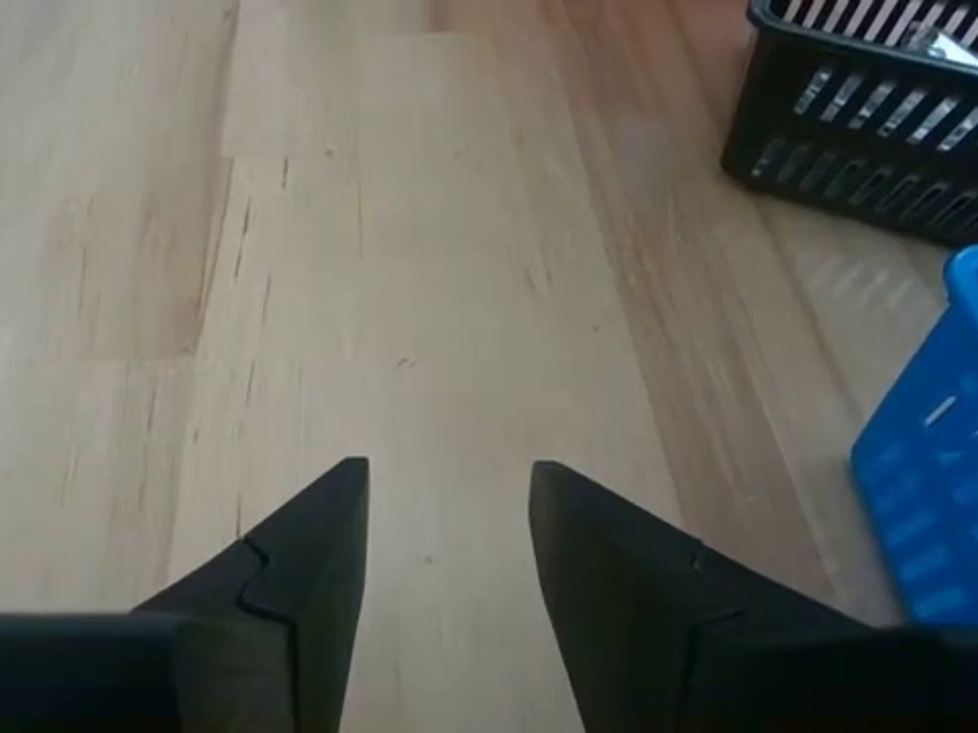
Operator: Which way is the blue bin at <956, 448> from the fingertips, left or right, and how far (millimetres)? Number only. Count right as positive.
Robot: 82
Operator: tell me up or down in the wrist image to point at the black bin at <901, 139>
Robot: up
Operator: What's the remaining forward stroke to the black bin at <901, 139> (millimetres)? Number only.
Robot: 77
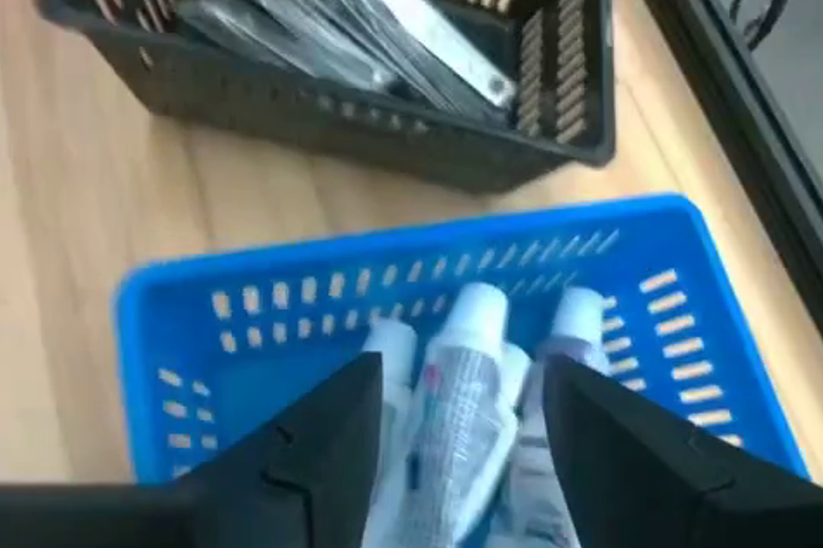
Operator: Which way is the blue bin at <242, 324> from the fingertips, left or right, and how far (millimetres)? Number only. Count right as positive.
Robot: -55
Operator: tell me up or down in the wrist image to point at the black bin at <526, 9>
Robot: up
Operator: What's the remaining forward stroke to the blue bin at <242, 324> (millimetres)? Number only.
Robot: 32
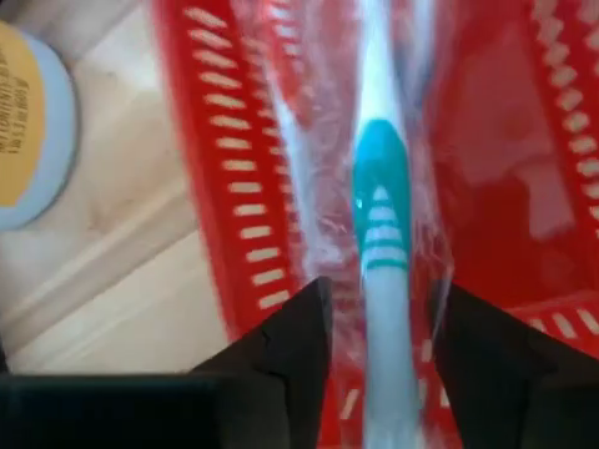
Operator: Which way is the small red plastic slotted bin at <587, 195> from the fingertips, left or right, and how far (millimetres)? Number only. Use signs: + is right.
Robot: 66
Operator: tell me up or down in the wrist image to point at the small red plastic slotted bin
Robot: up
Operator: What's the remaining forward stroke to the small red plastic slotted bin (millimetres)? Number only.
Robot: 26
